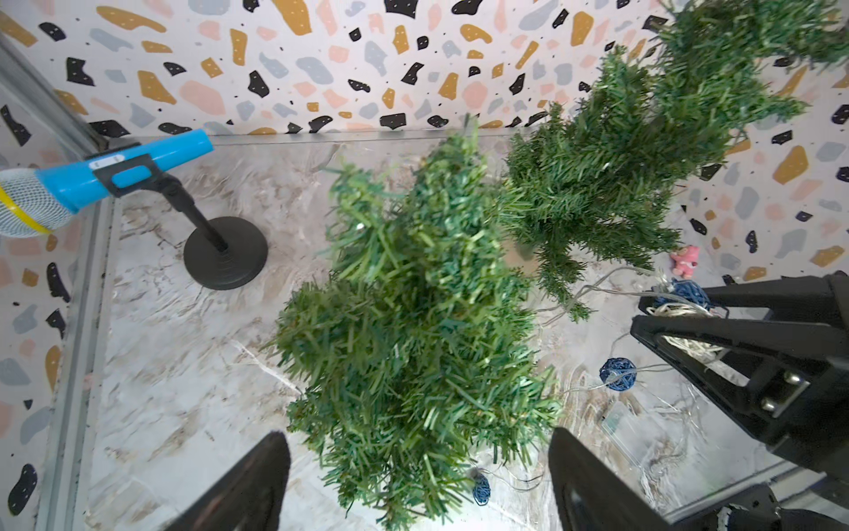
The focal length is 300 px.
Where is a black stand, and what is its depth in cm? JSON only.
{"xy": [225, 249], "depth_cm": 45.1}
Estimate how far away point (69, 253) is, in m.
0.44
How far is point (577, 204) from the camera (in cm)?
32.4
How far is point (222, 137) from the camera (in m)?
0.54
